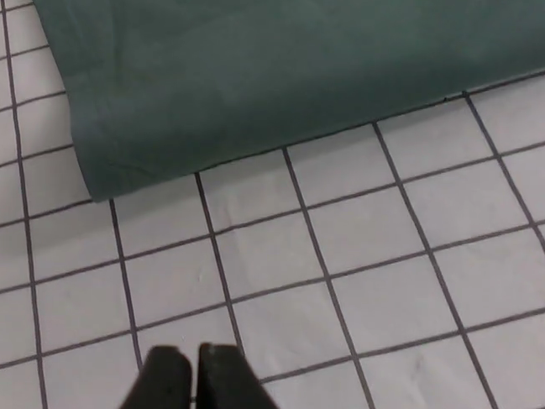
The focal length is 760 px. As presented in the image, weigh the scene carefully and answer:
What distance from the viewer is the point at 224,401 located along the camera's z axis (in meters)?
0.095

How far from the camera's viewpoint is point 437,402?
1.104 ft

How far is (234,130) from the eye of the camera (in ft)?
1.279

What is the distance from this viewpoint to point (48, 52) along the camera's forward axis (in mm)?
469

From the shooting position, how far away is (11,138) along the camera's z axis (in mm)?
437

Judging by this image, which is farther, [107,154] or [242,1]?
[242,1]

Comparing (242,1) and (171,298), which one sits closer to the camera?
(171,298)

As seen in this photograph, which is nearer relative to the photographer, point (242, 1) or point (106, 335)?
point (106, 335)

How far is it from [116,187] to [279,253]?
0.305ft

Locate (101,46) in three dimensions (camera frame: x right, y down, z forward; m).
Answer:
(-0.105, -0.098, 0.460)

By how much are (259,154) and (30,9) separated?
200 millimetres

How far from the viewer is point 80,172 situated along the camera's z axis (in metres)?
0.419

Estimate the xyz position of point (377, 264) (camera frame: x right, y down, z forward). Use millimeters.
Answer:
(50, 29, 373)

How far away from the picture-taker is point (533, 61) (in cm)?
37.6

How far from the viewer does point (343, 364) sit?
34.8 centimetres

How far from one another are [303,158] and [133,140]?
0.297 feet

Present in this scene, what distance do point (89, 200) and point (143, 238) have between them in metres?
0.042

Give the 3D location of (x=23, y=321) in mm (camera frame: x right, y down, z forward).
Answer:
(-126, 60, 375)

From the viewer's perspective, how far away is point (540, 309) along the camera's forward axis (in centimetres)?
35.5

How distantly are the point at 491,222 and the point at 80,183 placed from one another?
0.705ft

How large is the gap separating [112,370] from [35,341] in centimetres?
4.4
